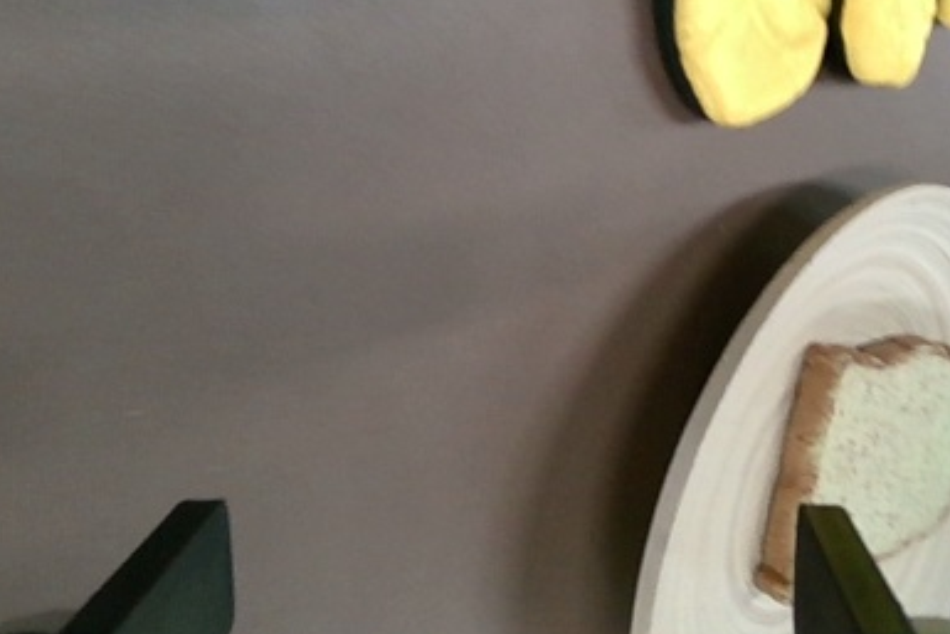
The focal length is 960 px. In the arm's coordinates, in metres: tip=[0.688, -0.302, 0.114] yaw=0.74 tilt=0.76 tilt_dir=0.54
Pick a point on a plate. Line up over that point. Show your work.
Plate: pixel (914, 260)
Where the gripper would land: (223, 370)
Gap right in the picture ~ 0.296 m
Gap up in the picture ~ -0.028 m (as if seen from straight overhead; perspective puts the point's pixel above the landing spot)
Picture right, in the arm's axes = (cos(yaw), sin(yaw)) = (cos(0.74), sin(0.74)) = (0.738, 0.674)
Picture up, in the arm's axes = (-sin(yaw), cos(yaw)) = (-0.674, 0.738)
Move = gap right * picture right + gap up * picture up = 0.296 * (0.738, 0.674) + (-0.028) * (-0.674, 0.738) = (0.237, 0.179) m
Goal = tip + move = (0.688, -0.302) + (0.237, 0.179) = (0.925, -0.123) m
Length of the move = sqrt(0.237**2 + 0.179**2) = 0.297 m
Already lined up (within 0.02 m)? 0.297 >= 0.02, so no
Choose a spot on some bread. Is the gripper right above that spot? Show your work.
Bread: pixel (879, 432)
Where the gripper would land: (223, 370)
Gap right in the picture ~ 0.254 m
Gap up in the picture ~ -0.093 m
Picture right, in the arm's axes = (cos(yaw), sin(yaw)) = (cos(0.74), sin(0.74)) = (0.738, 0.674)
Picture up, in the arm's axes = (-sin(yaw), cos(yaw)) = (-0.674, 0.738)
Move = gap right * picture right + gap up * picture up = 0.254 * (0.738, 0.674) + (-0.093) * (-0.674, 0.738) = (0.250, 0.103) m
Goal = tip + move = (0.688, -0.302) + (0.250, 0.103) = (0.938, -0.199) m
Length of the move = sqrt(0.250**2 + 0.103**2) = 0.270 m
Lined up (within 0.02 m)? 0.270 >= 0.02, so no
